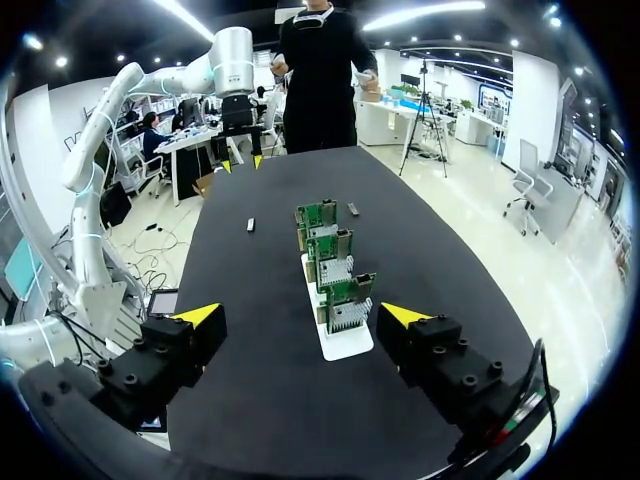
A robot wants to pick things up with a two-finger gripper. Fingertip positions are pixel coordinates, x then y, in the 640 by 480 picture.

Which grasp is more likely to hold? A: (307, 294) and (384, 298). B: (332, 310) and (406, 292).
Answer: A

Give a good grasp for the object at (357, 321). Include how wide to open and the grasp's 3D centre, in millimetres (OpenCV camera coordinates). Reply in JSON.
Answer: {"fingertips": [[307, 304], [382, 286]], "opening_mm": 89, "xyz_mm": [43, 71, 231]}

